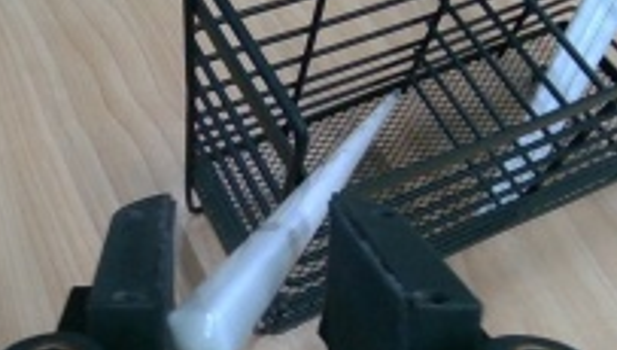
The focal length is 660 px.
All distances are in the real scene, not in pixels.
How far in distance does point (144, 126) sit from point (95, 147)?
26 mm

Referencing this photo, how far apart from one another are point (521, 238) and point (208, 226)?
13.9cm

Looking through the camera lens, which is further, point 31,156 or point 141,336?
point 31,156

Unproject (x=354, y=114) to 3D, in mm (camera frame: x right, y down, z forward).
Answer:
(21, -29, 333)

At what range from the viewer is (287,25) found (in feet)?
1.199

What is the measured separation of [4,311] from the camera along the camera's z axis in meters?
0.258

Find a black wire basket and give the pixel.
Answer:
(460,44)

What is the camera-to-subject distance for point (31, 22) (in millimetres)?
345

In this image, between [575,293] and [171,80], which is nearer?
[575,293]

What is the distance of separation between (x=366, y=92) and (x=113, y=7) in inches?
5.75

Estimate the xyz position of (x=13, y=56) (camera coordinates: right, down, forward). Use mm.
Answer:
(-155, -63, 332)

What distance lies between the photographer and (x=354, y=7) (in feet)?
1.239

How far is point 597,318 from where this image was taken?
0.296 metres

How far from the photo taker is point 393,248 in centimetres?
8.7

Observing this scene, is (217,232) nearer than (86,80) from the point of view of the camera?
Yes

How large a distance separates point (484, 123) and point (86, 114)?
194 mm

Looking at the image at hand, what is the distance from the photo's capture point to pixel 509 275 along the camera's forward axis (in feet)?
0.988

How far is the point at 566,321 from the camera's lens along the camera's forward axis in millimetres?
293
